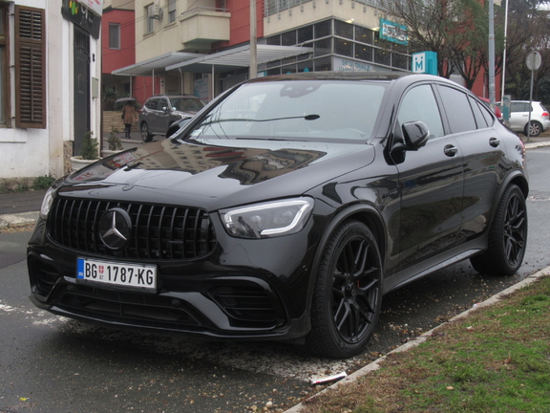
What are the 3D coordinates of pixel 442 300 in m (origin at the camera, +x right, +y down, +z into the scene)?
(1.24, 0.70, 5.27)

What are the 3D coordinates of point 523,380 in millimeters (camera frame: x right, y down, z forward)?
(1122, 782, 3201)

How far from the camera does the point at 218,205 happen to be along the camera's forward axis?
11.3 feet

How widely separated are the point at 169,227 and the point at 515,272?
3.70 m

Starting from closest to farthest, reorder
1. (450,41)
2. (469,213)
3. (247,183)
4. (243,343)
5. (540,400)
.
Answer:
(540,400) → (247,183) → (243,343) → (469,213) → (450,41)

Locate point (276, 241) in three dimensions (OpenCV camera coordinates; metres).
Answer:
(0.01, 0.17, 3.43)

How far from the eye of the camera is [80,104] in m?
14.5

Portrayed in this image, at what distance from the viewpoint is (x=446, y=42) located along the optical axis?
3028cm

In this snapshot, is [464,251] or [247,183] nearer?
[247,183]

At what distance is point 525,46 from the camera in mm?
42916

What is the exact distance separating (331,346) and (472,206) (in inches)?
84.7

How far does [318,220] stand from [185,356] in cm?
113

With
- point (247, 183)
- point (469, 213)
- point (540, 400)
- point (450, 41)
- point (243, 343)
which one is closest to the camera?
point (540, 400)

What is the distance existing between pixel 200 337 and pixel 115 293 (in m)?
0.51

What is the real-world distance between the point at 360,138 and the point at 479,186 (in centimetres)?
144

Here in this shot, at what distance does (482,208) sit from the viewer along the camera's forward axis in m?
5.52

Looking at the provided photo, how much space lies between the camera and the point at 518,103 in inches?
1246

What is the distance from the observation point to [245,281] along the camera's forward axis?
134 inches

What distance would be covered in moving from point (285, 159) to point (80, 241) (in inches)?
47.6

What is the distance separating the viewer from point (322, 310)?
3.60 m

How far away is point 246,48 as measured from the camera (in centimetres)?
2798

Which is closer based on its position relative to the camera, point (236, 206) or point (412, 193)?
point (236, 206)

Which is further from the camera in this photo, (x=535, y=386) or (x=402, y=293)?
(x=402, y=293)
